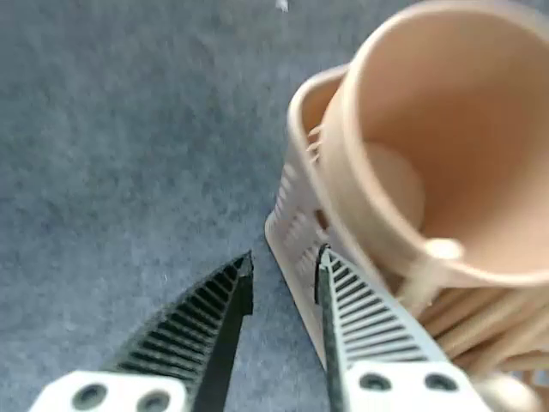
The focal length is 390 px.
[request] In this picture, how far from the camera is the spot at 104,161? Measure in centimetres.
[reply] The range from the camera to the spot at 104,161 is 28.9 cm.
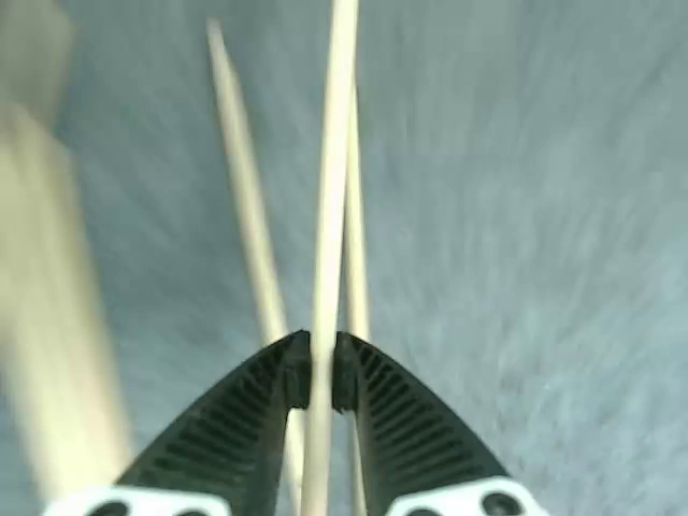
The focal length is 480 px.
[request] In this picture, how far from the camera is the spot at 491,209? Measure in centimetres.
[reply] The range from the camera to the spot at 491,209 is 17.1 cm.
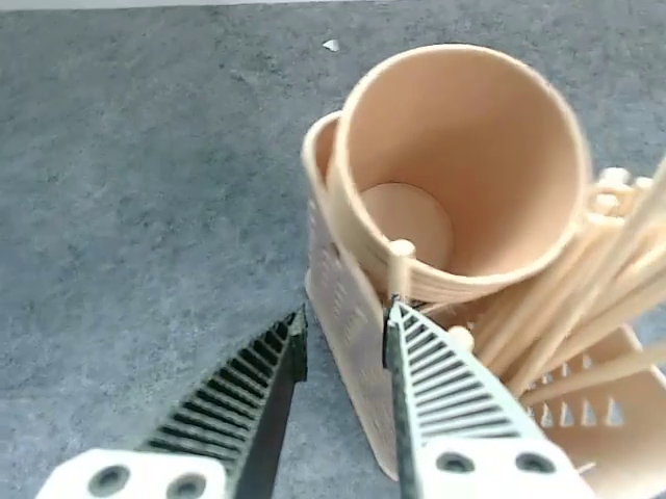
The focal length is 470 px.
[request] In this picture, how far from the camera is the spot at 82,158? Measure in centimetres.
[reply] The range from the camera to the spot at 82,158 is 32.7 cm.
